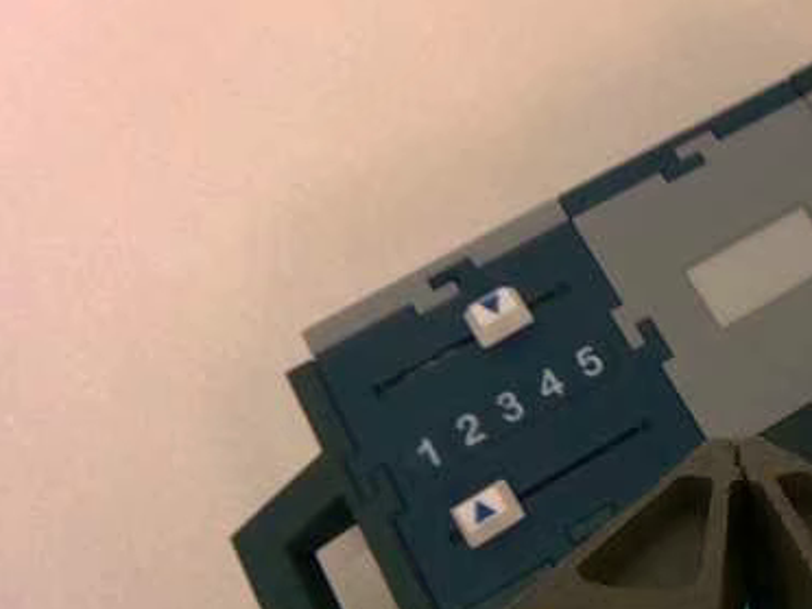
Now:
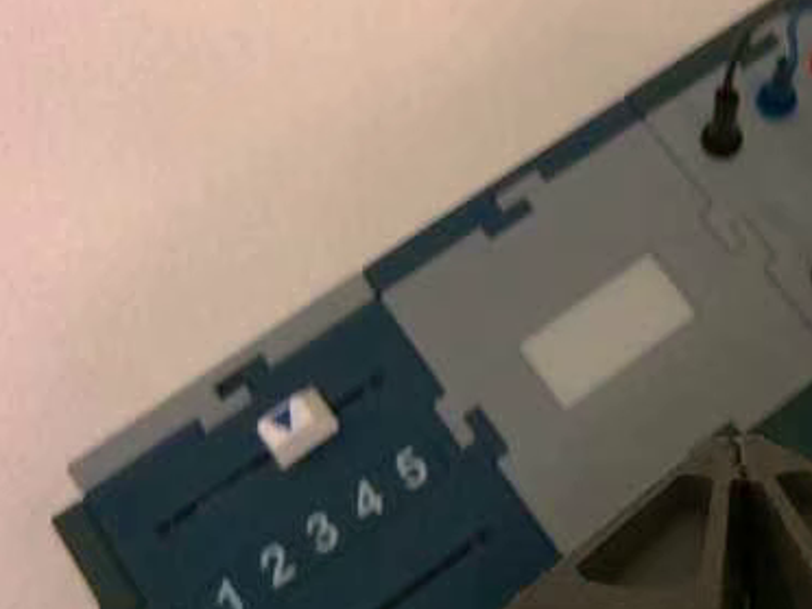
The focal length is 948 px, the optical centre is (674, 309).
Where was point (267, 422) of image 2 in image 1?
[476, 307]
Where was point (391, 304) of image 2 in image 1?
[581, 227]
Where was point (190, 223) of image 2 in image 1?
[384, 171]
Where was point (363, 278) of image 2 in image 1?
[558, 204]
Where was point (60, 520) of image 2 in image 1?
[292, 374]
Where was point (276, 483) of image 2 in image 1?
[476, 361]
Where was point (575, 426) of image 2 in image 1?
[730, 342]
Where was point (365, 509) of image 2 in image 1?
[548, 391]
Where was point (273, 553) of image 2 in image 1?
[468, 419]
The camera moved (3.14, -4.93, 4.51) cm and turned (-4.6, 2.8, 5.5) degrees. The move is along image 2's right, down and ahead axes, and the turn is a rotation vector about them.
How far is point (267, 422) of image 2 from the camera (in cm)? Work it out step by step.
In image 1: (476, 307)
Lens distortion: small
With the camera's turn undone = (476, 307) rotated by (4.6, -2.8, -5.5) degrees = (424, 252)
Parallax in y = 252 - 422 = -170 px
Pixels from centre = 252 - 309 = -57 px
Depth = (focal length * move down - pixels from centre * move ahead) / parallax = (948 * (-4.93) - (-57) * 4.51) / (-170) = (-4673.64 - (-257.07)) / (-170) = -4416.57 / (-170) = 26.0 cm
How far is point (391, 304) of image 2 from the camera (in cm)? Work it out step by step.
In image 1: (581, 227)
Lens distortion: small
With the camera's turn undone = (581, 227) rotated by (4.6, -2.8, -5.5) degrees = (522, 161)
Parallax in y = 161 - 304 = -143 px
Pixels from centre = 161 - 309 = -148 px
Depth = (focal length * move down - pixels from centre * move ahead) / parallax = (948 * (-4.93) - (-148) * 4.51) / (-143) = (-4673.64 - (-667.48)) / (-143) = -4006.16 / (-143) = 28.0 cm
